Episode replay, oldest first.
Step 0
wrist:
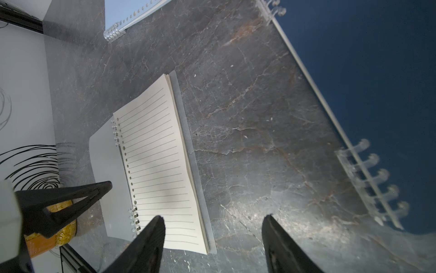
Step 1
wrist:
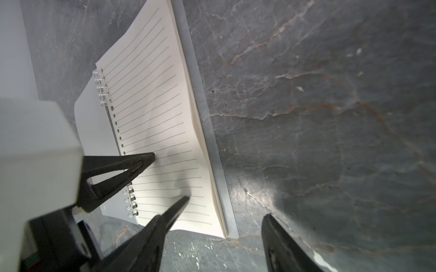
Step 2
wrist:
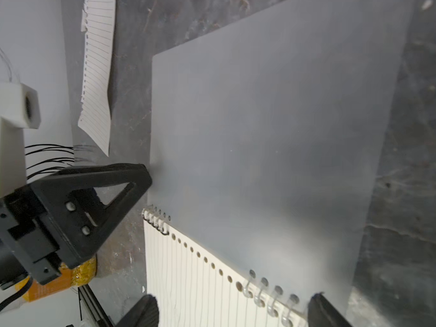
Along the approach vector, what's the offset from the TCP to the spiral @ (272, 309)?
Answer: Estimated 2.4 cm.
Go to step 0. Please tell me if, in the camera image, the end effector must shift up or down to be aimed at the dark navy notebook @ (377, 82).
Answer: Nudge it up.
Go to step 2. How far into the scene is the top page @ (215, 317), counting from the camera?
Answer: Close to 17.5 cm.
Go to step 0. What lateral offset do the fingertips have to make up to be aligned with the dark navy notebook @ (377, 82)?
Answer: Should be 10.1 cm to the right.
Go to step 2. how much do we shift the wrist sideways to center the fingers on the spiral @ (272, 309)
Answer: Should be 2.4 cm to the right.
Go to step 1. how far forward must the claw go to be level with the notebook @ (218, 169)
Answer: The notebook @ (218, 169) is 4.1 cm ahead.
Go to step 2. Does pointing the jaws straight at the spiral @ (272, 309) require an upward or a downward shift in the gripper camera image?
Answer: The gripper should go down.
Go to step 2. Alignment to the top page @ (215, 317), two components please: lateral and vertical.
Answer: Move 1.5 cm to the left and 8.3 cm down to align with the top page @ (215, 317).
